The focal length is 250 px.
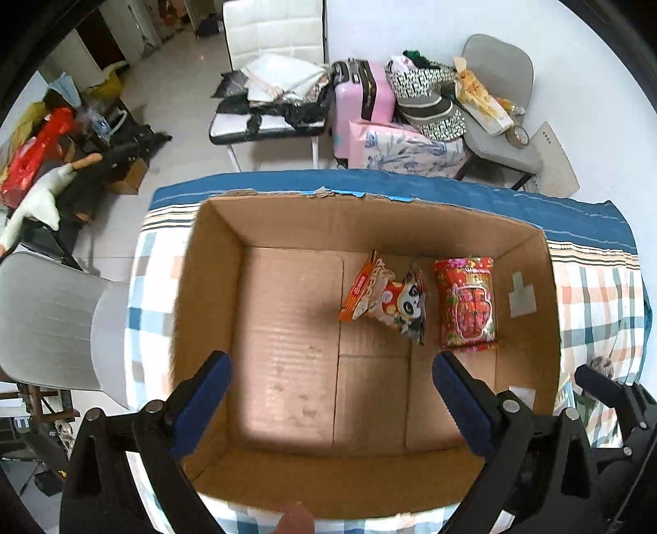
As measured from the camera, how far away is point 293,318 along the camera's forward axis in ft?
0.867

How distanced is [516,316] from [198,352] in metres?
0.324

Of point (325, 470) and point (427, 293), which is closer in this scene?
point (325, 470)

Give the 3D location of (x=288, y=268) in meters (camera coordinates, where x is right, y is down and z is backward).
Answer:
(-0.047, -0.013, -0.276)

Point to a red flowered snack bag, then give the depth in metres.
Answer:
[466, 304], 0.242 metres

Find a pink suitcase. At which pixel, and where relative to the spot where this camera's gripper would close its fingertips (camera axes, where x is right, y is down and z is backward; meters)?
(361, 99), offset (0.108, -0.669, -0.586)

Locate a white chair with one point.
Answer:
[49, 324]

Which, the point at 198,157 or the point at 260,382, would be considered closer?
the point at 260,382

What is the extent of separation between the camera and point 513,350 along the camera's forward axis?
8.81 inches

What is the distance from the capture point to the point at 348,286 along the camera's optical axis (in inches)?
10.78

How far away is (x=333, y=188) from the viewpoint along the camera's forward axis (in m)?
0.304

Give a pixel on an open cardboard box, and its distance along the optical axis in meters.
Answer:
[204, 295], 0.200 meters

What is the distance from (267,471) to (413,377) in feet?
0.595

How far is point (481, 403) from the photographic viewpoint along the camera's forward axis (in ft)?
0.221

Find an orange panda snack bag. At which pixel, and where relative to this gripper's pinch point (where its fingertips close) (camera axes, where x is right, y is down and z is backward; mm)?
[386,297], offset (50, -19, -94)

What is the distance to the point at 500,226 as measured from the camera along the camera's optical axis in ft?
0.650

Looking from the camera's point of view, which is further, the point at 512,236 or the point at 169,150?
the point at 169,150

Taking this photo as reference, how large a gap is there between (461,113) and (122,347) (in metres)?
1.414

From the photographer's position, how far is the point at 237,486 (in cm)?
14.6

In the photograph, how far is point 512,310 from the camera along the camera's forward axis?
234mm

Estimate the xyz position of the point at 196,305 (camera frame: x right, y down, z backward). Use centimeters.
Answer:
(-11.1, 2.1, -18.8)
